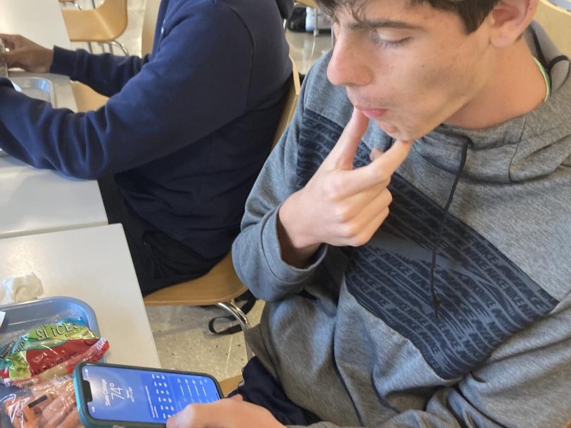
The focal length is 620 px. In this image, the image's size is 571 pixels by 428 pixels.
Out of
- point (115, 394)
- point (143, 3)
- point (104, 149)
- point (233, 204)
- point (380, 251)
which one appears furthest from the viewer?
point (143, 3)

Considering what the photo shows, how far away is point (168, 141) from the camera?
42.4 inches

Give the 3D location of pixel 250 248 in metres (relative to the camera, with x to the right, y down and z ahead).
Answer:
(-0.05, 0.05, 0.90)

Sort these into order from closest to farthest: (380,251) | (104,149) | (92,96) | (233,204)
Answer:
(380,251)
(104,149)
(233,204)
(92,96)

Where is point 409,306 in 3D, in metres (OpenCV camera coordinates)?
(0.16, 0.12, 0.80)

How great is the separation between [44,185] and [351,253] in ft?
1.71

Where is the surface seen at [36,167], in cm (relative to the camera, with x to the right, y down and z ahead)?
(-43, -8, 104)

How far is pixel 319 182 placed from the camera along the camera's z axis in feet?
2.41

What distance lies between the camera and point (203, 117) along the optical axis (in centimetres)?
108

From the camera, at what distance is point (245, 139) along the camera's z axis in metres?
1.23

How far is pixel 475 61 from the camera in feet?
2.09

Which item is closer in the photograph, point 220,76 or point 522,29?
point 522,29

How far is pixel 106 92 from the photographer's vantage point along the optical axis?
152 centimetres

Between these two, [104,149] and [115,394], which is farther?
[104,149]

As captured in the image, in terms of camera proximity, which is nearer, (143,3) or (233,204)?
(233,204)

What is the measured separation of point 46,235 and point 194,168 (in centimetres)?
40

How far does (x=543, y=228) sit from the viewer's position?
2.26ft

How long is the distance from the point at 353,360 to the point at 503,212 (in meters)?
0.30

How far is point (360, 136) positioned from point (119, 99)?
0.50m

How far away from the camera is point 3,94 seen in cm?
105

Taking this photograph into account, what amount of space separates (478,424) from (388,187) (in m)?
0.31

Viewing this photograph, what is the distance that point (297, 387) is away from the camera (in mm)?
913

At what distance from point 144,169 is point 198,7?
0.37 m
